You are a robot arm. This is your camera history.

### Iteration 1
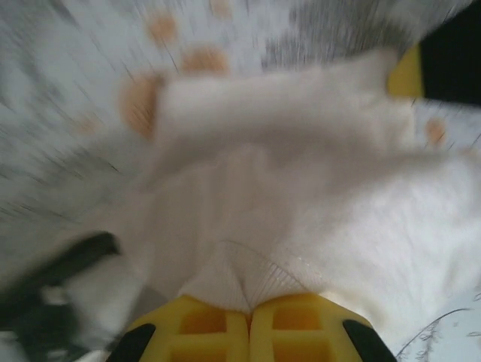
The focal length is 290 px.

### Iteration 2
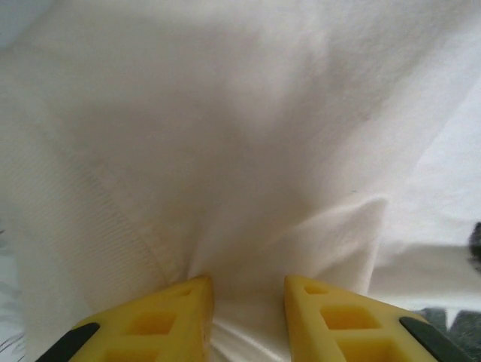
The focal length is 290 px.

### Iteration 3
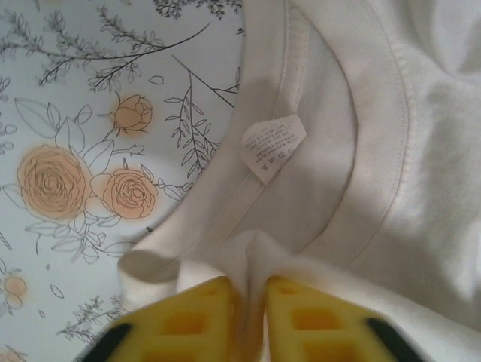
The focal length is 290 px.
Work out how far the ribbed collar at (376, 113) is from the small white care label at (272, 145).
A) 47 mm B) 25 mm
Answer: A
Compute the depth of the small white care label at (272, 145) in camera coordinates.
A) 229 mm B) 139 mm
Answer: B
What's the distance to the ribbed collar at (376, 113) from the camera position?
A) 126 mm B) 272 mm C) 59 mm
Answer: A
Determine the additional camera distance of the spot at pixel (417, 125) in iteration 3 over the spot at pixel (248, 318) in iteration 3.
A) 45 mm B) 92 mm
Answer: A
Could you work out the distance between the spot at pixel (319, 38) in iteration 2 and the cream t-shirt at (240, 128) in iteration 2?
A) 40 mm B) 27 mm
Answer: A
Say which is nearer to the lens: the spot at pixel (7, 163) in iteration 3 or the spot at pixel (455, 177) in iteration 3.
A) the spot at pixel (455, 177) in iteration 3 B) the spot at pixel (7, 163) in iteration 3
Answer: A
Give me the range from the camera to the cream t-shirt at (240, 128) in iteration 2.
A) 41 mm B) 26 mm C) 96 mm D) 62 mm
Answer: C
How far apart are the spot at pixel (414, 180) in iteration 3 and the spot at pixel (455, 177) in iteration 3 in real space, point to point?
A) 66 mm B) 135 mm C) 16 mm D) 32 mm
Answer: C
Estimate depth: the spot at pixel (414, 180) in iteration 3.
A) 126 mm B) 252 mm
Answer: A
